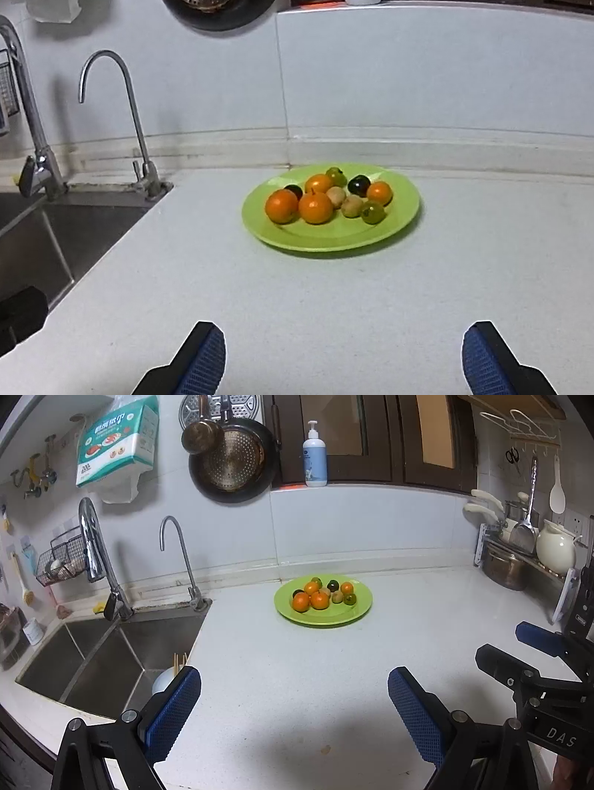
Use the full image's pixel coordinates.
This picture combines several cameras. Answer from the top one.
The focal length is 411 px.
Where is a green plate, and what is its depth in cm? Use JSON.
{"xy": [392, 227], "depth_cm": 45.2}
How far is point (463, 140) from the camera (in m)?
0.59
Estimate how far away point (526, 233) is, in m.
0.45
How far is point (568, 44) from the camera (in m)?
0.49
